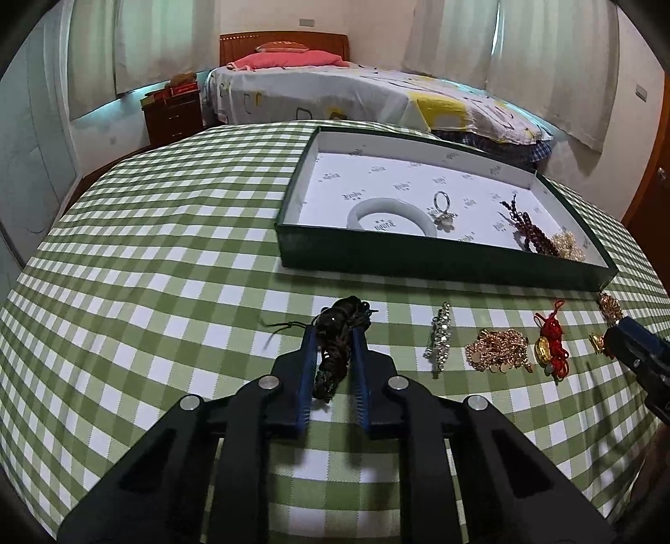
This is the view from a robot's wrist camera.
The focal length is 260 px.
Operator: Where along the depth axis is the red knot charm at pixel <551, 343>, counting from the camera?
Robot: Roughly 12.3cm.
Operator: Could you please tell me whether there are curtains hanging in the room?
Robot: Yes, there are.
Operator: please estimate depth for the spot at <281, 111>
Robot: 82.6cm.
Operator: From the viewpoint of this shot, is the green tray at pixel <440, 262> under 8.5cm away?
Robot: Nope
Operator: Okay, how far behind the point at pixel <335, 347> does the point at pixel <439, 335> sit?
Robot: That's about 2.1cm.
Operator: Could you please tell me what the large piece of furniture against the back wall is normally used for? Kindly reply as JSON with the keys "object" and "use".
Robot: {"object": "bed", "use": "sleeping or resting"}
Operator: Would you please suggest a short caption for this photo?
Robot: Robot gripper sorting jewellery on a table
